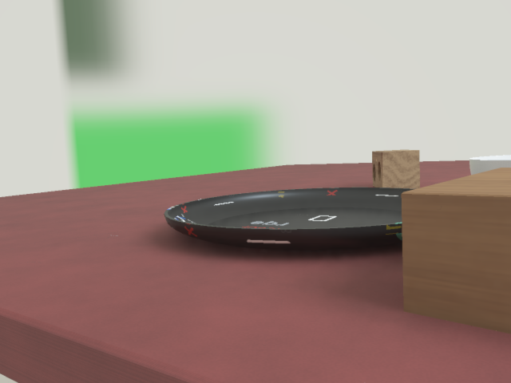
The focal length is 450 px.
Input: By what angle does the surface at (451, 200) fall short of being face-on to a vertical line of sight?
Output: ~90°
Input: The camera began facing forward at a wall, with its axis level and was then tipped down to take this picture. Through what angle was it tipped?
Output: ~5°
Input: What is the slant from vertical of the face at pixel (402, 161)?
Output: ~0°
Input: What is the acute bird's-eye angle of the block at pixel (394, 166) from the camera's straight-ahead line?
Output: ~7°
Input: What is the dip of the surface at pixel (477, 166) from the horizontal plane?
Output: ~86°
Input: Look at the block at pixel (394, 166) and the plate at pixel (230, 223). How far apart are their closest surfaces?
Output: ~12.5 cm
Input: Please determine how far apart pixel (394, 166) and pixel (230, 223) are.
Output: ~26.2 cm
